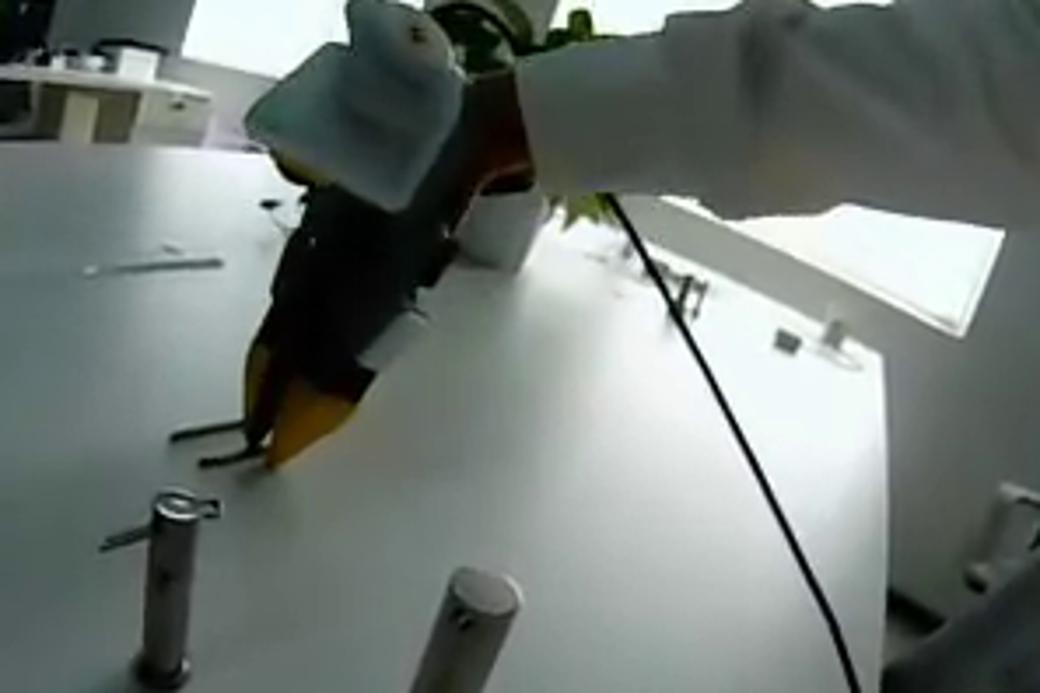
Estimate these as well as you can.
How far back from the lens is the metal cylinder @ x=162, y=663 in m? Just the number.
0.201
